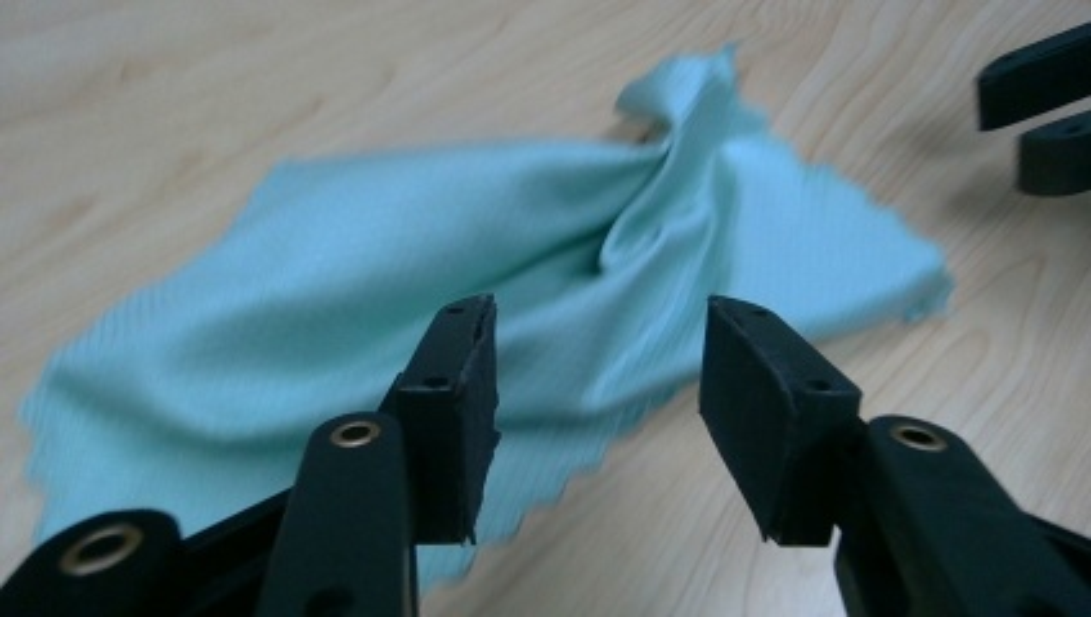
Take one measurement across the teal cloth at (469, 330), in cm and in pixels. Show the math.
Real size ≈ 24.8 cm
Opposite edges: (34, 447), (894, 216)
Size in pixels = sqrt((894 - 34)^2 + (447 - 216)^2) = 890 px
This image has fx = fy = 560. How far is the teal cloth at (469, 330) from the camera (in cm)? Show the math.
Depth = focal length * real size / size in pixels = 560 * 24.8 / 890 = 15.6 cm
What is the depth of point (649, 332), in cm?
15.6
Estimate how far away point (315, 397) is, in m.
0.141
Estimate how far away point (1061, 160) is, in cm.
16.1
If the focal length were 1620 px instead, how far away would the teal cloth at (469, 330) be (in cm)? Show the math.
Depth = focal length * real size / size in pixels = 1620 * 24.8 / 890 = 45.1 cm
